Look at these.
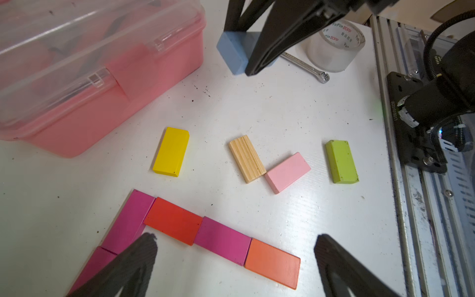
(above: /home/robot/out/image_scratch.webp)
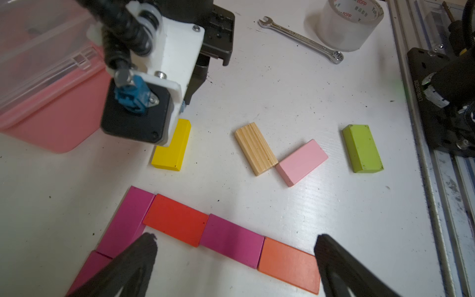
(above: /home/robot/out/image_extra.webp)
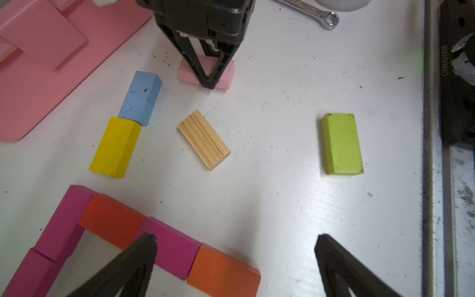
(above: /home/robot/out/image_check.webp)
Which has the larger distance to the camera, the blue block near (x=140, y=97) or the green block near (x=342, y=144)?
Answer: the blue block
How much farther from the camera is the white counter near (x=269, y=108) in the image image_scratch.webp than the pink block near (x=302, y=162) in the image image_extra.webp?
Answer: 0.082 meters
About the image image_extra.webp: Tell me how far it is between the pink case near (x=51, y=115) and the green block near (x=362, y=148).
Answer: 0.345 meters
